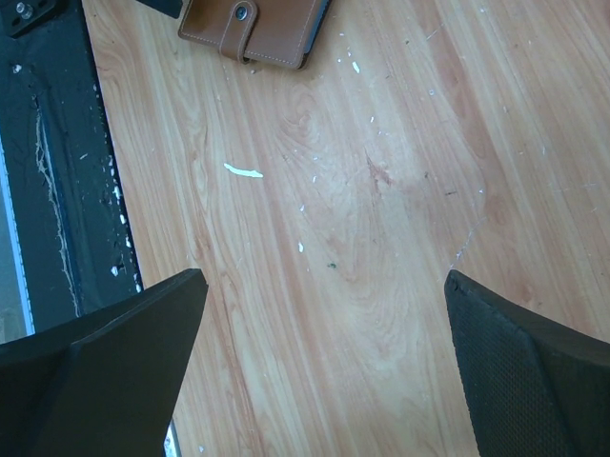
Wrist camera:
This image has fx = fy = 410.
What is the depth value of the spot at x=326, y=175 (meters)? A rough figure will do. Answer in JSON.
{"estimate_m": 0.27}
What is the depth value of the spot at x=605, y=92 (meters)? A rough figure will do. Answer in JSON.
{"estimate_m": 0.21}
What is the depth value of the spot at x=360, y=27 (meters)? A rough figure will do. Answer in JSON.
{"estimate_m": 0.27}
